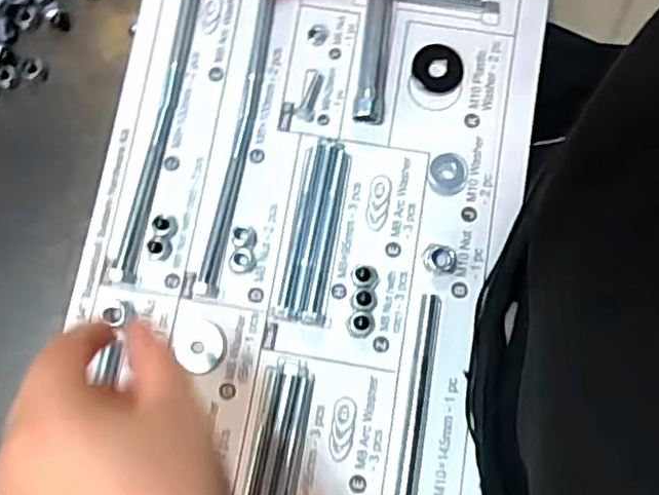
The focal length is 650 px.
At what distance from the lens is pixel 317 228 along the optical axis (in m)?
0.372

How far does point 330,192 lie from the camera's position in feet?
1.227

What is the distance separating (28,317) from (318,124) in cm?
20.0

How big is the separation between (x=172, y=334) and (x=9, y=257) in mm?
110

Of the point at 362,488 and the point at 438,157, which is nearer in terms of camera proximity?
the point at 362,488

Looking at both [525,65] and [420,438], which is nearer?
[420,438]

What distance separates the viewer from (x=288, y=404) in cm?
35.1

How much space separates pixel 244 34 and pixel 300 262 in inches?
5.65

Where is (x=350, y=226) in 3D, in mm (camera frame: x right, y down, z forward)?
(12, -12, 371)

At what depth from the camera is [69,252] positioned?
372 mm

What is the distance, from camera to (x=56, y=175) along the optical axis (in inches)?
15.28

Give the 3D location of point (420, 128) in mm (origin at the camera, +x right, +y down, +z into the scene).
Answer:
(53, -69, 380)

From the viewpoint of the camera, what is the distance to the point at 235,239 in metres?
0.364

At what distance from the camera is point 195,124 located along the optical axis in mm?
382

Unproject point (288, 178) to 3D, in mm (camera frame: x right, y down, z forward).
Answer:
(-24, -40, 377)

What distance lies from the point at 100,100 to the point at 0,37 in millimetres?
76

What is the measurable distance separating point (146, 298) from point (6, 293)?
84 millimetres

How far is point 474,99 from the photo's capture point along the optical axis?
383mm

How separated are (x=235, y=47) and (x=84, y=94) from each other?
9.8 cm

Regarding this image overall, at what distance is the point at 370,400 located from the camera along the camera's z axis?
0.351 metres
